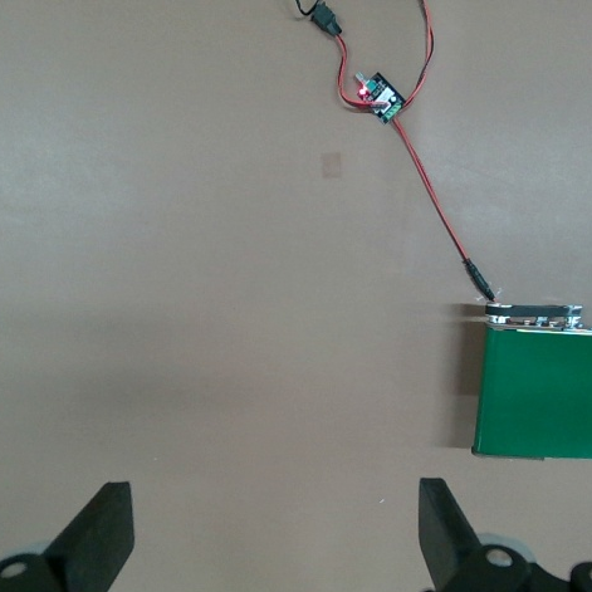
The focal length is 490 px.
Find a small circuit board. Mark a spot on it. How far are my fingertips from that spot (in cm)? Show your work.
Where the fingertips would meet: at (278, 491), depth ≈ 16.4 cm
Small circuit board: at (376, 91), depth ≈ 56.3 cm
Forward = object depth - fingertip depth = 56.3 - 16.4 = 39.9 cm
Right of the fingertips ≈ 8.8 cm
Down from the fingertips ≈ -31.3 cm
Distance = sqrt(forward^2 + right^2 + down^2) = sqrt(39.9^2 + 8.8^2 + (-31.3)^2) = 51.5 cm
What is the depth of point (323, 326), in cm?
61.3
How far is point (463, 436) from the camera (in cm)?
63.3
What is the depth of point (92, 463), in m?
0.638
